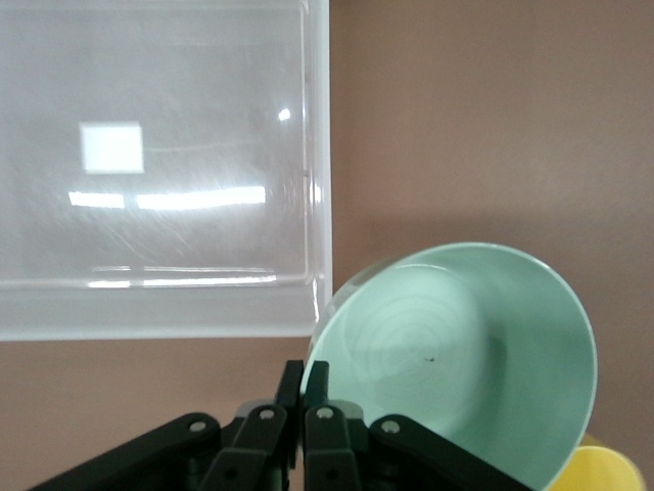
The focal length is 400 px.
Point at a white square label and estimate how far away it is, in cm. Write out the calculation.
Location: (112, 145)
Endpoints: (82, 147), (142, 147)
Apparent size = 142 - 82 = 60 px
True size ≈ 4.5 cm
Depth = focal length · true size / apparent size = 400 · 4.5 / 60 = 30.0 cm
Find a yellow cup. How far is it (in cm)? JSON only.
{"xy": [596, 467], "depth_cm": 27.5}
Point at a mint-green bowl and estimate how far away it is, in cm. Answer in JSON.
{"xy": [466, 340], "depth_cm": 18.8}
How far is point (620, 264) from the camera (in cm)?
31.5
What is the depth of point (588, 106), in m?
0.303
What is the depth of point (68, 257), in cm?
30.3
